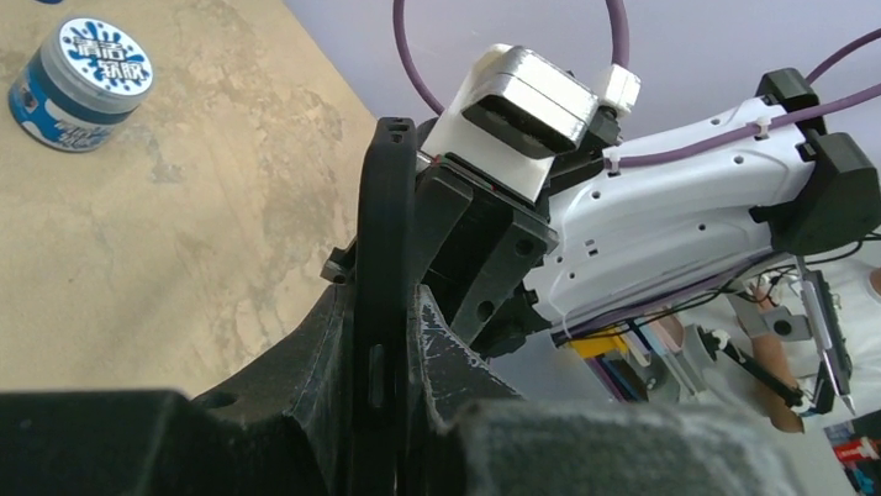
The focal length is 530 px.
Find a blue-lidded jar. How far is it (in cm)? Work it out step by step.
Pixel: (77, 83)
Edges: (32, 137), (127, 35)
Span in the image = sqrt((127 - 32)^2 + (137 - 35)^2) = 139 px
Actual span: about 9.0 cm
Depth = focal length * actual span / span in the image = 530 * 9.0 / 139 = 34.3 cm
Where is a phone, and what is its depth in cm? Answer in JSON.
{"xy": [383, 212], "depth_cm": 11.6}
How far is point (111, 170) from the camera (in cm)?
38.0
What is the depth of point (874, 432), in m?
2.462
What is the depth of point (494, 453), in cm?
3.1
